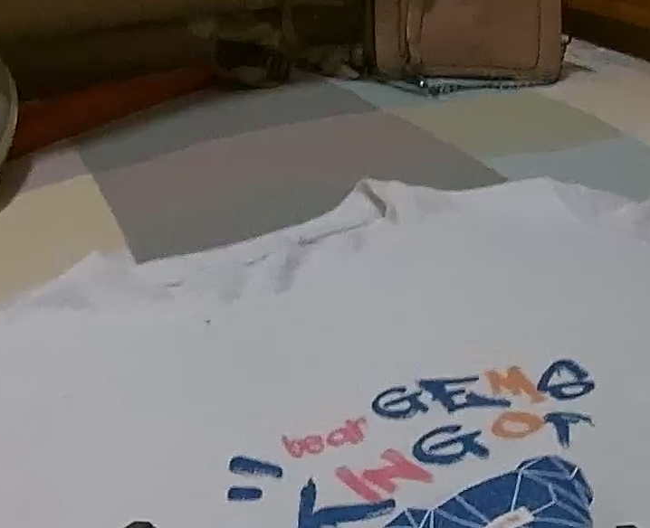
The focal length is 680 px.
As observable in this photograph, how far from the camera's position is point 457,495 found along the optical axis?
0.199m

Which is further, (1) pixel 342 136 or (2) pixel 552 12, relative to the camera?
(2) pixel 552 12

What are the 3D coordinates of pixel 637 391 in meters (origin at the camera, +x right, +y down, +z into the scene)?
(0.121, 0.047, 0.237)

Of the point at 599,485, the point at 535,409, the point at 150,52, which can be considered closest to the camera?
the point at 599,485

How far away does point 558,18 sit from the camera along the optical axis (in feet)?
2.127

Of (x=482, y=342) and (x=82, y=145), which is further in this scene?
(x=82, y=145)

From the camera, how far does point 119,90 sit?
590 mm

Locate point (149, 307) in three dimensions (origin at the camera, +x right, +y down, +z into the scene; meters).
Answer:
(-0.079, 0.018, 0.295)

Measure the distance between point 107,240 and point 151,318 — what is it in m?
0.089

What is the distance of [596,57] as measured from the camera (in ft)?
2.632

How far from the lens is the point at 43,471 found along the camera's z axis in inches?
8.33

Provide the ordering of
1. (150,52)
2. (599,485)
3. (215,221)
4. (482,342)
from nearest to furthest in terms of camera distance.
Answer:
(599,485) < (482,342) < (215,221) < (150,52)

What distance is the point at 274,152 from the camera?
1.512ft

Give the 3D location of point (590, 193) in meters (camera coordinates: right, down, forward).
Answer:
(0.163, -0.047, 0.394)

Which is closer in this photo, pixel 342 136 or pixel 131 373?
pixel 131 373

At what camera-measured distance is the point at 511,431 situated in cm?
22.2

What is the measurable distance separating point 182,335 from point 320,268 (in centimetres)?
7.8

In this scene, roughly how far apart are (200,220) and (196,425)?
16.4 centimetres

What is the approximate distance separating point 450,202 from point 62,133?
328 millimetres

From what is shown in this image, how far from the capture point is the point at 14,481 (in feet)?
0.679

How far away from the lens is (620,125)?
55.3 centimetres

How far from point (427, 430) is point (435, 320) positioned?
0.220ft

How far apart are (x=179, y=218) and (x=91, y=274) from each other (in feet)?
0.242
